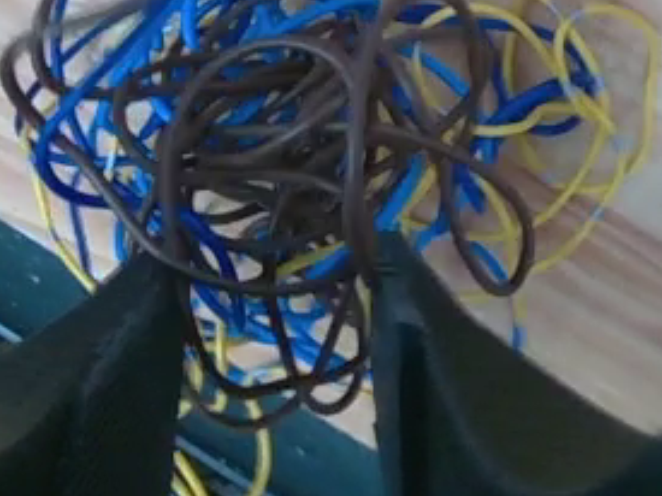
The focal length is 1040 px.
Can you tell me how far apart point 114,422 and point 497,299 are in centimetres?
12.4

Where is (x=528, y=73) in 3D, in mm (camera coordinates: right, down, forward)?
(36, -32, 185)

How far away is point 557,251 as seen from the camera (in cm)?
19.6

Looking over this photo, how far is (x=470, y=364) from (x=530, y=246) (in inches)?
3.96

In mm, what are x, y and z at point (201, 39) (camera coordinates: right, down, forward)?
(-22, -35, 173)

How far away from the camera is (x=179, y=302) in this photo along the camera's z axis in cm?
12.0

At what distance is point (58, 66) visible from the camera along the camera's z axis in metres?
0.196

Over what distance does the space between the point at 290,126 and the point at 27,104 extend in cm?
7.0

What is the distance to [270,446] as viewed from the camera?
23.2 centimetres

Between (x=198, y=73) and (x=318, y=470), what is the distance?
0.334 feet

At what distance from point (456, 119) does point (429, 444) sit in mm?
109

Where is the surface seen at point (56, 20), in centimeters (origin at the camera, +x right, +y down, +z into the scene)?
(-5.3, -4.4, 19.5)

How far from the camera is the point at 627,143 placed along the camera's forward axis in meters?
0.186

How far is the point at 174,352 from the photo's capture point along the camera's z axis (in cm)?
11.8

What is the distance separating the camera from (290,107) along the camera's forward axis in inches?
6.53

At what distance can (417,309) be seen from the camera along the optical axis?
0.359 ft

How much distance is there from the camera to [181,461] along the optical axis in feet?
0.785
